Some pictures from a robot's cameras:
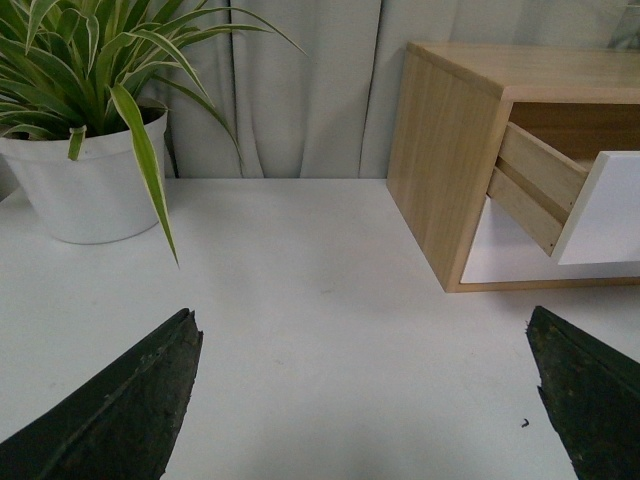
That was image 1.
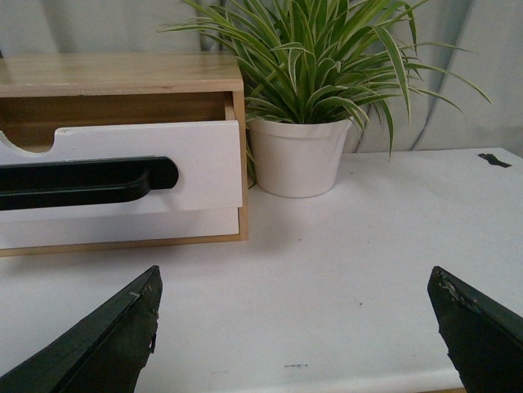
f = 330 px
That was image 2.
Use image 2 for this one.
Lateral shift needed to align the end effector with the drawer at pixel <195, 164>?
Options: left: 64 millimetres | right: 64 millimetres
left: 64 millimetres
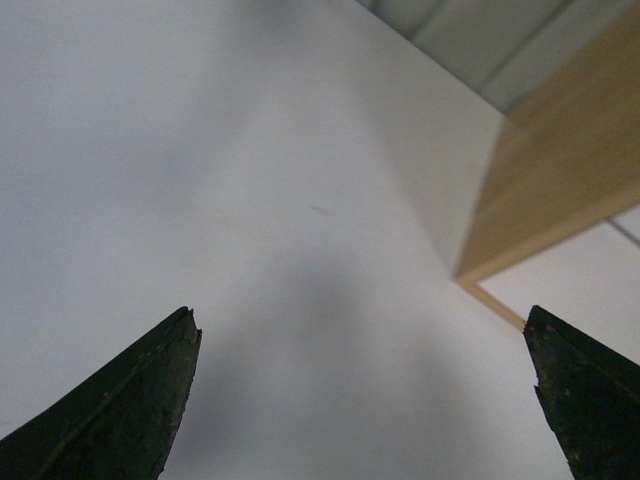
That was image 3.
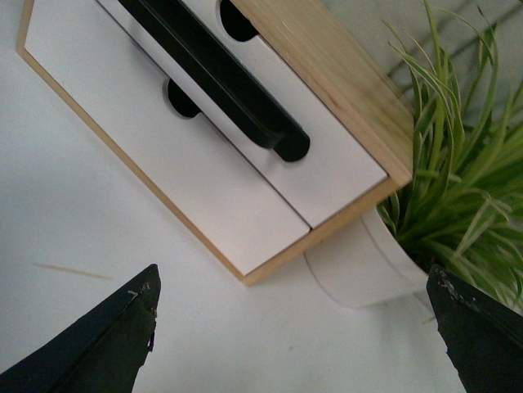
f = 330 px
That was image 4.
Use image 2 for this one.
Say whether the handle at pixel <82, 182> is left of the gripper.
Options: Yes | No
Yes
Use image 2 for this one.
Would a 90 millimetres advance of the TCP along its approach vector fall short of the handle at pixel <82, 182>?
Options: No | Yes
Yes
